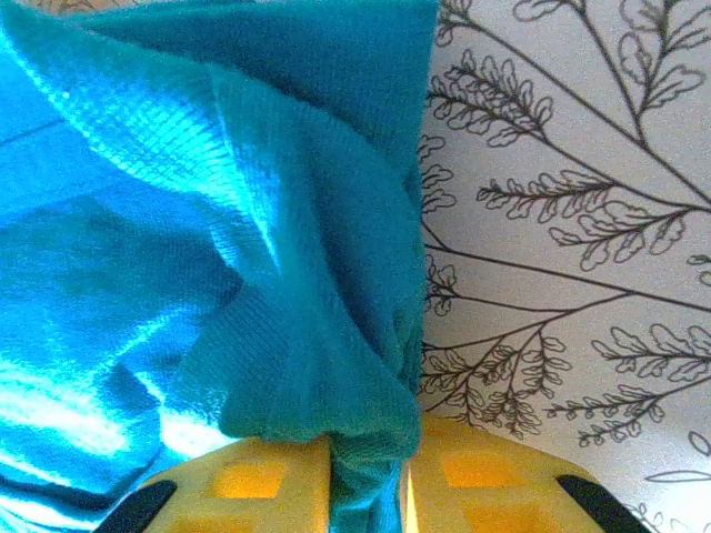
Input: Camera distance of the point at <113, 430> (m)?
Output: The camera is separated from the point at <113, 430> by 0.086 metres.
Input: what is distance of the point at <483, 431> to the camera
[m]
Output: The point at <483, 431> has a depth from the camera of 0.077 metres.
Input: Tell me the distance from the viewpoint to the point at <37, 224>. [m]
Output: The distance between the camera and the point at <37, 224> comes out to 0.075 metres.
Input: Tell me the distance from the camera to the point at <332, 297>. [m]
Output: The scene depth at the point at <332, 297> is 0.060 metres.
